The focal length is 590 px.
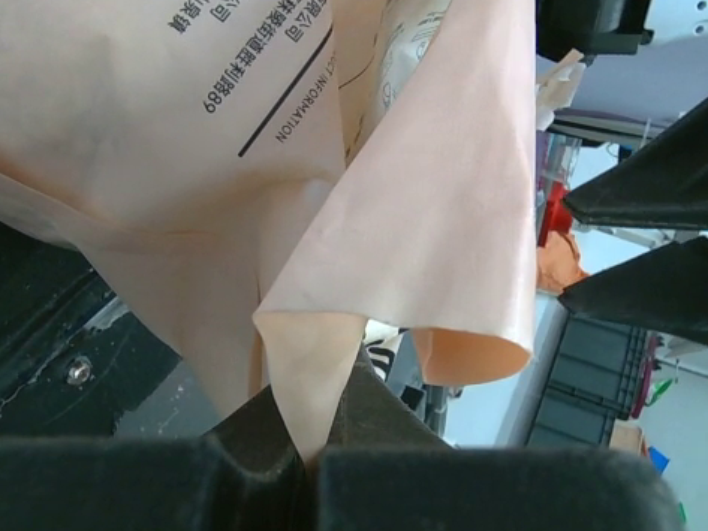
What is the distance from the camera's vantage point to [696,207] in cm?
19.7

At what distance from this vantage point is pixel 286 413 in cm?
8.6

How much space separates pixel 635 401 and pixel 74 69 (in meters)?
2.039

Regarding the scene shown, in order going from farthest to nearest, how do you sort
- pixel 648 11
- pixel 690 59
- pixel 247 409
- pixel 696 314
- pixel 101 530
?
pixel 690 59 > pixel 648 11 > pixel 696 314 > pixel 247 409 > pixel 101 530

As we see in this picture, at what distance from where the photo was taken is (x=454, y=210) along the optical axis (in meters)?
0.096

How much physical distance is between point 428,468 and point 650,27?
47.0 centimetres

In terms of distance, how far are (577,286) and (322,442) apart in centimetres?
20.9

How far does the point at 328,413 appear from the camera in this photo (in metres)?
0.086

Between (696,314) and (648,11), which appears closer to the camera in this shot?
(696,314)

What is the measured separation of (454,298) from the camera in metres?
0.093

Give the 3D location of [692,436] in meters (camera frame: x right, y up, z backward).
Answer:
(1.459, -0.736, -2.496)

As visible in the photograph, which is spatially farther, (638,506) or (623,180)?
(623,180)

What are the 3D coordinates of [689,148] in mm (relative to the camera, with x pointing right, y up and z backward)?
(125, 44, -216)

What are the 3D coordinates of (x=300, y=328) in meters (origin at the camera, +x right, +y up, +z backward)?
(-0.008, -0.010, -0.091)

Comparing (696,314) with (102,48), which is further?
(696,314)

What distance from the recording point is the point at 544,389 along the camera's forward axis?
6.510 ft

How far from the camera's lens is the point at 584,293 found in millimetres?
254

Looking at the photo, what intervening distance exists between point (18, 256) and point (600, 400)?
1986mm

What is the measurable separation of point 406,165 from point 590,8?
38.2 centimetres

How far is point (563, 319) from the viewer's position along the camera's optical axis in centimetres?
214.7

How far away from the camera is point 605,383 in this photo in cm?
193.0

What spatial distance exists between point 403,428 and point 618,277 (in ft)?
0.678

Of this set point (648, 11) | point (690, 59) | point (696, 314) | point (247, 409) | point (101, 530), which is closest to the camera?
point (101, 530)
